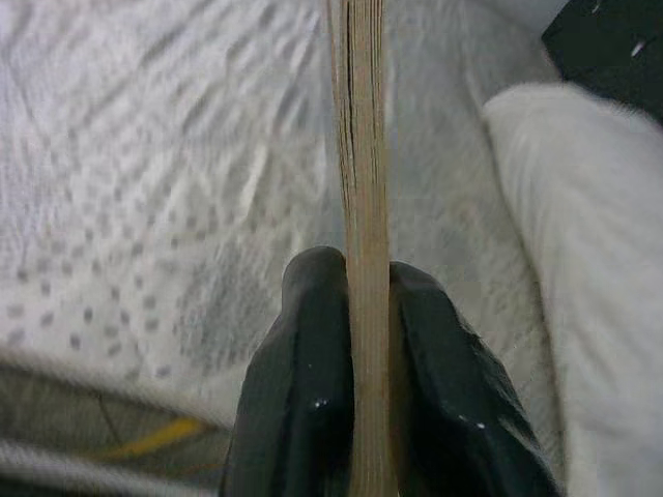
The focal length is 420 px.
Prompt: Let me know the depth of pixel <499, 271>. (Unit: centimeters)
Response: 50.4 cm

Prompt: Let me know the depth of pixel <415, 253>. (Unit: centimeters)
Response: 44.4 cm

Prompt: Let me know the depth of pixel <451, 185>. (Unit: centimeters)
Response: 56.2 cm

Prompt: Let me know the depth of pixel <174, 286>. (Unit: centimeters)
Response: 29.8 cm

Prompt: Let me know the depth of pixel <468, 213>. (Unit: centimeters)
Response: 54.3 cm

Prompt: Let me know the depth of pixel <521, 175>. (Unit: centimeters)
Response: 56.9 cm

